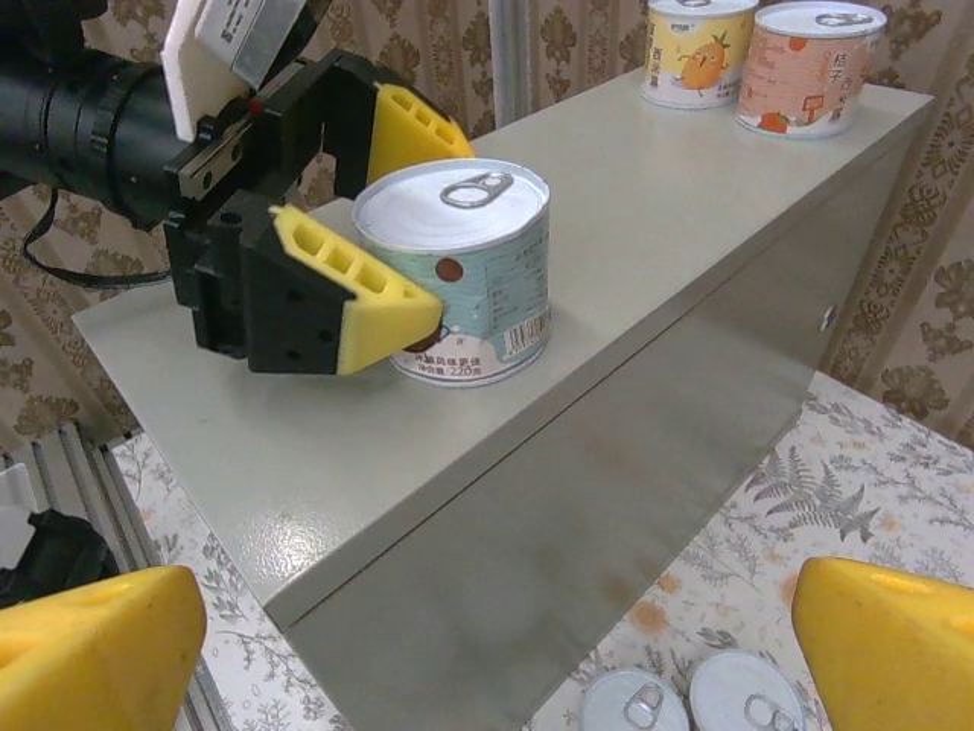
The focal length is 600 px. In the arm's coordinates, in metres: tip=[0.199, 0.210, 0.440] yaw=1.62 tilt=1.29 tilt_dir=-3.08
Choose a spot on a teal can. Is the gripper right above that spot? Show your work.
Teal can: at (472, 259)
Spot straight below the gripper: below the image
Offset right in the image ≈ -0.007 m
Offset up in the image ≈ 0.129 m
Image right, in the arm's axes = (cos(yaw), sin(yaw)) = (cos(1.62), sin(1.62)) = (-0.049, 0.999)
Image up, in the arm's axes = (-sin(yaw), cos(yaw)) = (-0.999, -0.049)
Move = offset right * image right + offset up * image up = -0.007 * (-0.049, 0.999) + 0.129 * (-0.999, -0.049) = (-0.129, -0.013) m
Target = tip + move = (0.199, 0.210) + (-0.129, -0.013) = (0.070, 0.197) m
Distance to move = sqrt((-0.129)^2 + (-0.013)^2) = 0.130 m
Lined up (within 0.02 m)? 0.130 >= 0.02, so no
